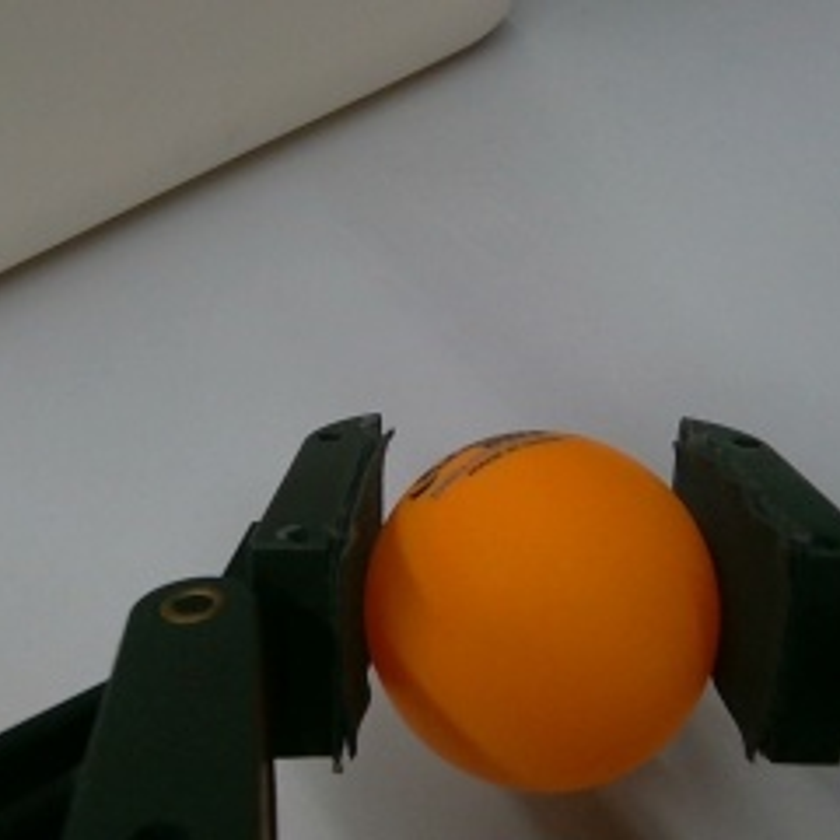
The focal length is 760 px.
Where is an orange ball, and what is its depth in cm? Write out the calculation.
Location: (540, 572)
Edges: (415, 483), (668, 736)
Apparent size = sqrt((668 - 415)^2 + (736 - 483)^2) = 358 px
Actual size ≈ 3.5 cm
Depth = focal length * actual size / apparent size = 760 * 3.5 / 358 = 7.4 cm
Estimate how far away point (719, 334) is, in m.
0.161
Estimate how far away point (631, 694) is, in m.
0.070
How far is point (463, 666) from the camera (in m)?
0.070
